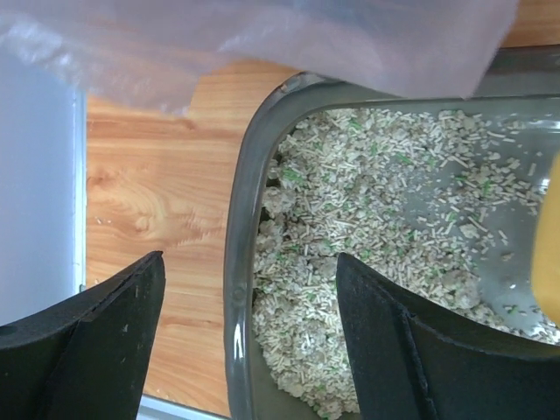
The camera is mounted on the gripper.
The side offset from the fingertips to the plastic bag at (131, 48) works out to 10.9 centimeters left.
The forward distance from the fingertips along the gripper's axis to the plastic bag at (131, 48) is 24.7 centimeters.
